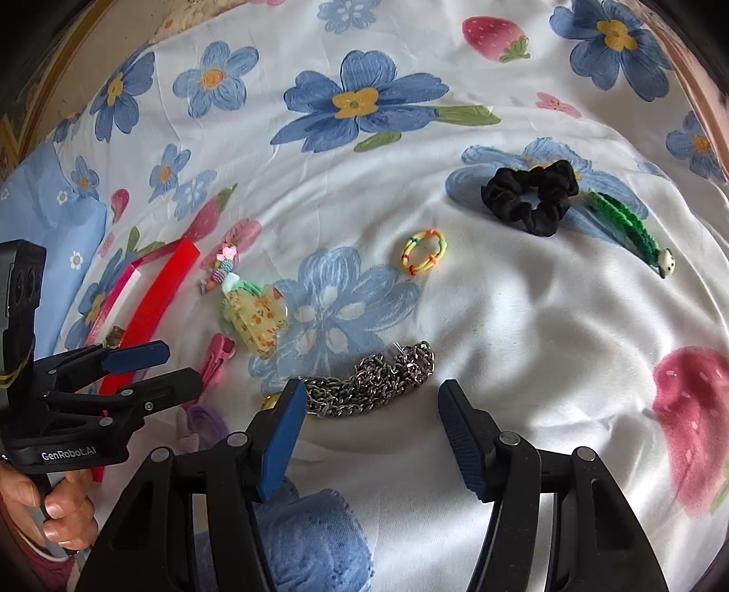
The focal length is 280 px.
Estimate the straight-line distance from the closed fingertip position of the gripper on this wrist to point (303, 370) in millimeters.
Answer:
45

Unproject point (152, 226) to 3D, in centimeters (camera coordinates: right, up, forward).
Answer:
(-42.1, 16.5, 40.5)

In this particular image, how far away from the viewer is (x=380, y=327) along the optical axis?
5.94 inches

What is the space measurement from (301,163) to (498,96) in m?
0.30

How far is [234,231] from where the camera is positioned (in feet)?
0.88

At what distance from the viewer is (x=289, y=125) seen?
15.01 inches

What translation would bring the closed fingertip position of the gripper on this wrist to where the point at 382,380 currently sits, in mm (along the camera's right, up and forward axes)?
(5, 4, 2)

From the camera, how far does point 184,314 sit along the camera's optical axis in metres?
0.22

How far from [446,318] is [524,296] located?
0.148ft

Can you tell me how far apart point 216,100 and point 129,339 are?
454mm

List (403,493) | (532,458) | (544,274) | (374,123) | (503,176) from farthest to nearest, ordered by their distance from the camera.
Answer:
(374,123)
(503,176)
(544,274)
(403,493)
(532,458)

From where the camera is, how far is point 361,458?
0.11 m

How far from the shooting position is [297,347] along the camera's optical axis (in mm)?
162

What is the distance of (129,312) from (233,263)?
22.0 centimetres

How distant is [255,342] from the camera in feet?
0.48

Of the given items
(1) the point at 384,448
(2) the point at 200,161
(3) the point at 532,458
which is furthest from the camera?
(2) the point at 200,161

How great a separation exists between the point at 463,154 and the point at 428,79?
0.23 meters

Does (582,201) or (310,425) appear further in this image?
(582,201)

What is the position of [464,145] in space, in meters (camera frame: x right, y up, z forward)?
(0.095, 0.167, 0.235)

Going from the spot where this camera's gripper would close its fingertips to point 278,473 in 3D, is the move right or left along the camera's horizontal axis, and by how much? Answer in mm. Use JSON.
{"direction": "left", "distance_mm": 30}

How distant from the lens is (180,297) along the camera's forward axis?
241mm

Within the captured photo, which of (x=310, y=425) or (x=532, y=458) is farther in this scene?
(x=310, y=425)

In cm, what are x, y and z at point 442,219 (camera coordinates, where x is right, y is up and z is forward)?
(4.7, 5.9, 17.0)

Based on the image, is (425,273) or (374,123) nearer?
(425,273)

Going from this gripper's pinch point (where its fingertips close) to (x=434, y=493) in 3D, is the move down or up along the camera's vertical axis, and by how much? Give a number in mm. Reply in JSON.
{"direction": "down", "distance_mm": 30}

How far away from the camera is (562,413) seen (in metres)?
0.09
